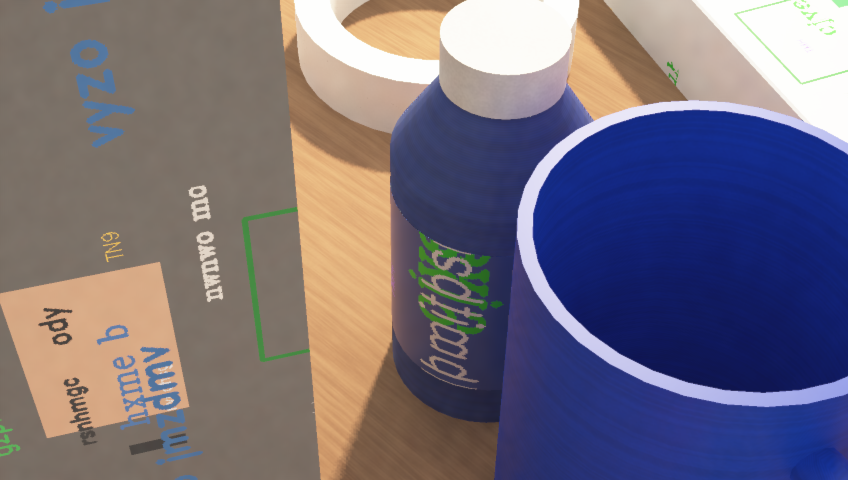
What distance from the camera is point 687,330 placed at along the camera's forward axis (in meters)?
0.33

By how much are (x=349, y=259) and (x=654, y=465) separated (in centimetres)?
17.6

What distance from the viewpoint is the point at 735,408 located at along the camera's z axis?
0.23 metres

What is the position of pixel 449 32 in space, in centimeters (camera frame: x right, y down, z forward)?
(0.6, -4.7, 29.5)

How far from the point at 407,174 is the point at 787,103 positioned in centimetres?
14.7

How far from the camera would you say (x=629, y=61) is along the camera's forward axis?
47.1 centimetres

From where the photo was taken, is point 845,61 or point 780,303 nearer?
point 780,303

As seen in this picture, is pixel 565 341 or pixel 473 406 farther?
pixel 473 406

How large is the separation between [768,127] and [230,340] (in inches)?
5.42

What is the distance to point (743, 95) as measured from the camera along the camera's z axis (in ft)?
1.38

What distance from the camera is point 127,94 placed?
158 millimetres

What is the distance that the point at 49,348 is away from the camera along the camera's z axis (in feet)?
0.61

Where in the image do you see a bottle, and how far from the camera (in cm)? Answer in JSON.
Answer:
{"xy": [471, 195], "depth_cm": 30.2}

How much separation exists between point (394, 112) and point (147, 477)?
0.782ft

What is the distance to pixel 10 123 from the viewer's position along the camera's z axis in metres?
0.16

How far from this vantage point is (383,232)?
0.41m

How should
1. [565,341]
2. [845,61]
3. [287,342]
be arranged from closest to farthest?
[287,342]
[565,341]
[845,61]

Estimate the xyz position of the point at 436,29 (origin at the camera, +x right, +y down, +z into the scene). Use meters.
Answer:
(0.005, -0.078, 0.483)
